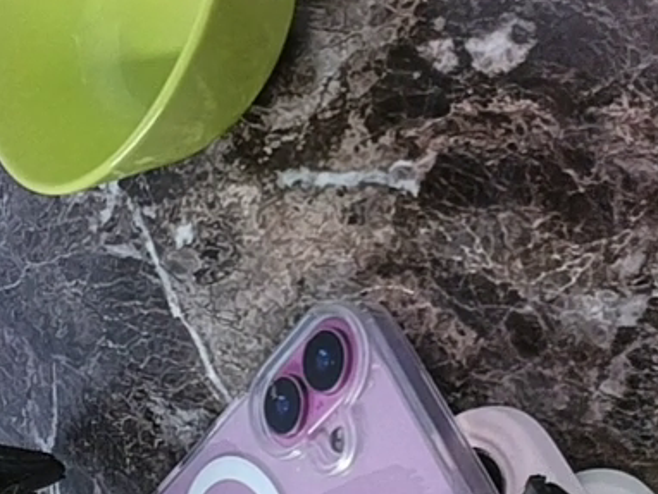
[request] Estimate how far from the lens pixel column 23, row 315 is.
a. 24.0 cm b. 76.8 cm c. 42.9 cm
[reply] a.
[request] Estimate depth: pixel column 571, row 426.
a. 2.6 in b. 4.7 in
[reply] b.
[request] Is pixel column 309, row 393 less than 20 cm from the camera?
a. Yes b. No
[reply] a.
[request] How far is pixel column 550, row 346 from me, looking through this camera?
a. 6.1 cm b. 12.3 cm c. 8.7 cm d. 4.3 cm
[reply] b.
